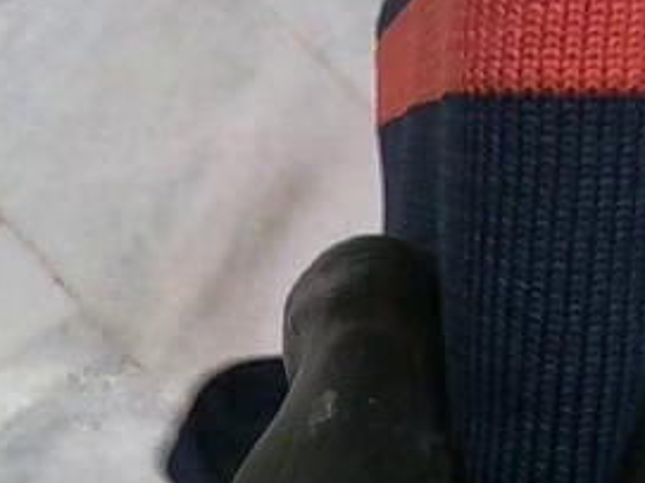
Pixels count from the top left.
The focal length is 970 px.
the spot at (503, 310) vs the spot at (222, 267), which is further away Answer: the spot at (222, 267)
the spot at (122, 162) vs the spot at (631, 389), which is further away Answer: the spot at (122, 162)
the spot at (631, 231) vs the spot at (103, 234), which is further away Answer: the spot at (103, 234)
